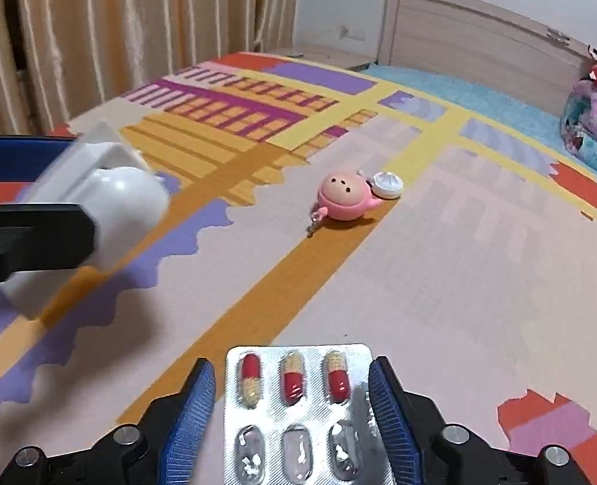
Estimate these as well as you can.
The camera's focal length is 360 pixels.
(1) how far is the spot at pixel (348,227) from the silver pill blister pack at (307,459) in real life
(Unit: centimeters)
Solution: 12.5
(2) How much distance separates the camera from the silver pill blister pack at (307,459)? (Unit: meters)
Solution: 0.107
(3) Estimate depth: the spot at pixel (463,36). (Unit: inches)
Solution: 57.1
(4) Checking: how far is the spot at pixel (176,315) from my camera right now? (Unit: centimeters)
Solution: 15.0
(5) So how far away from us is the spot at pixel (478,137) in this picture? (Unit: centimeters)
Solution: 30.1
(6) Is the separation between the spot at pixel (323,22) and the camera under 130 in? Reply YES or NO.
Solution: YES.
